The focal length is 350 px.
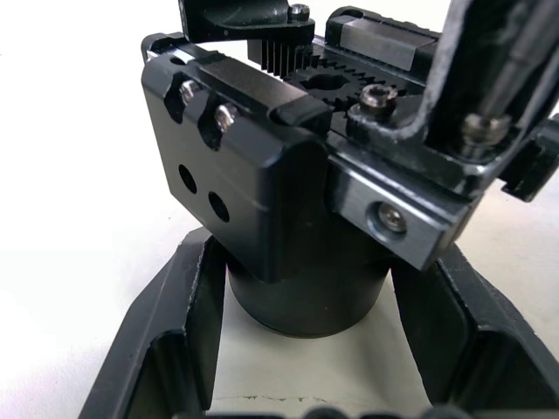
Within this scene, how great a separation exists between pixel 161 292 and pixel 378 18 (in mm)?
80

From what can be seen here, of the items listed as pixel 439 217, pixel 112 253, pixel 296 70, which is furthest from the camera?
pixel 112 253

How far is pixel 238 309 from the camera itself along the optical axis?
0.096 metres

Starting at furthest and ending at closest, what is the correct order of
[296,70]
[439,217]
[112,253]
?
[112,253] > [296,70] > [439,217]

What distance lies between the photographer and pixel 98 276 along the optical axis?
10.5 cm

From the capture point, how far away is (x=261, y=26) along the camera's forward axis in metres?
0.077

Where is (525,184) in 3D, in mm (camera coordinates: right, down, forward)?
(47, -5, 64)

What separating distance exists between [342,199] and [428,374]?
0.044 metres

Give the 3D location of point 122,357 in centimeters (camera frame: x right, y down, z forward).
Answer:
(-2.6, 2.5, 5.6)

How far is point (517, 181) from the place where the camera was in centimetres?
6.5

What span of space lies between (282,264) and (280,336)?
0.040 meters

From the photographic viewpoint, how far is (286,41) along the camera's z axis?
0.080m

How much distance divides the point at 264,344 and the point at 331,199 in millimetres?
54

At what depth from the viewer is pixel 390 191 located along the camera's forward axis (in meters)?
0.053

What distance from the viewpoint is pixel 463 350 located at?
0.061m

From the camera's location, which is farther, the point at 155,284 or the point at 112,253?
the point at 112,253

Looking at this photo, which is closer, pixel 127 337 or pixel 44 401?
pixel 127 337

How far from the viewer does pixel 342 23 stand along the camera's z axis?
0.082 meters

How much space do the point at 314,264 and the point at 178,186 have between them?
0.034 m

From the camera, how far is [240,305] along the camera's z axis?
3.71 inches

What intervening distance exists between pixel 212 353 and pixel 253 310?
0.020 meters

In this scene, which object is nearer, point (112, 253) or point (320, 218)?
point (320, 218)

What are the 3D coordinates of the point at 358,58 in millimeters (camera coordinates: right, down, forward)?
(18, -35, 80)
